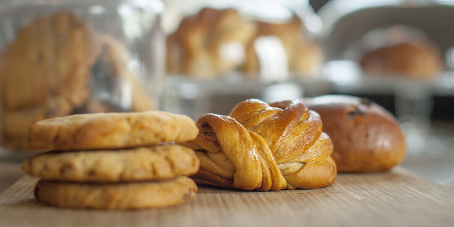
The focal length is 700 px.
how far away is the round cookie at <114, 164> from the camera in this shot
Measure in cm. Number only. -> 33.3
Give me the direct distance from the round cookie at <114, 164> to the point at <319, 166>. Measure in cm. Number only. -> 12.7
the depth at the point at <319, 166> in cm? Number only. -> 40.1
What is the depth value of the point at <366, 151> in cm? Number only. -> 46.1
